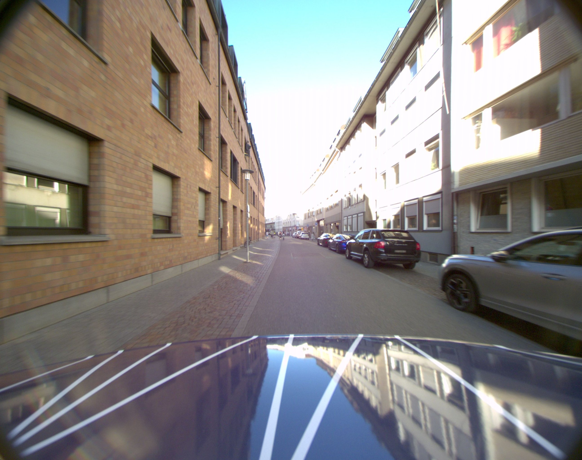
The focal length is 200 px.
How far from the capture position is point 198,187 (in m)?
8.84

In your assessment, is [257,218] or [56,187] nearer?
[56,187]

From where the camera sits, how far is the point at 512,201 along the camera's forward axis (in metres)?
6.17

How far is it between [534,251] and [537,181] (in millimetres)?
4389

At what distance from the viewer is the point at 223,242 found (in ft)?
43.4

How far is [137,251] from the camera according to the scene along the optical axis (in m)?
5.29

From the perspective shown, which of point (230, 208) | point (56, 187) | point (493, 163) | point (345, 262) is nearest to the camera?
point (56, 187)

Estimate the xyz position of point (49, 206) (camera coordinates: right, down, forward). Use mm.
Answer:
(-4522, -471, 3818)

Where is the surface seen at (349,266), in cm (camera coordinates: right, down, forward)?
(272, 160, 968)

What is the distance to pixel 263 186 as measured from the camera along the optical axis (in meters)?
44.9

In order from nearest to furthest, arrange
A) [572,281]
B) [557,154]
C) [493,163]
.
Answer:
[572,281], [557,154], [493,163]

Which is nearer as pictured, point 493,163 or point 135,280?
point 135,280

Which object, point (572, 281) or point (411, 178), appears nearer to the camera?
point (572, 281)

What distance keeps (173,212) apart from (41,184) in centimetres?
393

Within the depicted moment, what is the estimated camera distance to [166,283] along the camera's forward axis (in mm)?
6553

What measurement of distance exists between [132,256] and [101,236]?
3.25 ft

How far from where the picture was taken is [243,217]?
63.0 feet

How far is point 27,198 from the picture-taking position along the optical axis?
352 cm

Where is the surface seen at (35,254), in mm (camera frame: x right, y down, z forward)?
(-3945, 338, 3145)

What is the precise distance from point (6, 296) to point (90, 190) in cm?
226

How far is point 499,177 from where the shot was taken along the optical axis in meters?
6.38

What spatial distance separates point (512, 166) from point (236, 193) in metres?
14.7

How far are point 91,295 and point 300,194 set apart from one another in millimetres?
68636
